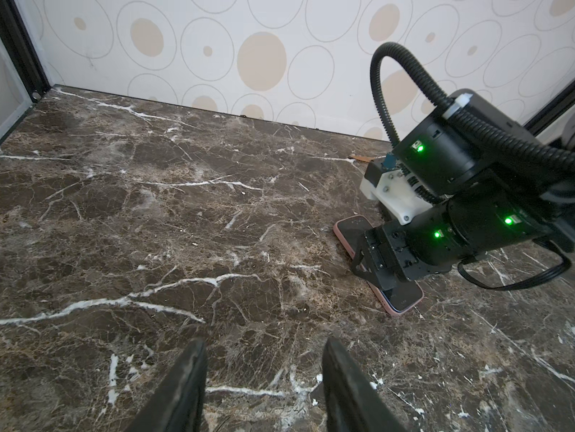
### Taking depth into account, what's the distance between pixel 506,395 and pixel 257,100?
62 cm or so.

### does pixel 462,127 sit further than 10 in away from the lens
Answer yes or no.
no

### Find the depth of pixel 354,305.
Roughly 34 cm from the viewpoint.

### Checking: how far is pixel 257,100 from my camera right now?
Somewhere near 56 cm.

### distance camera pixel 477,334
That's 38 cm.

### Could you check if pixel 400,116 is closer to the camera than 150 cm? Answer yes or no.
yes

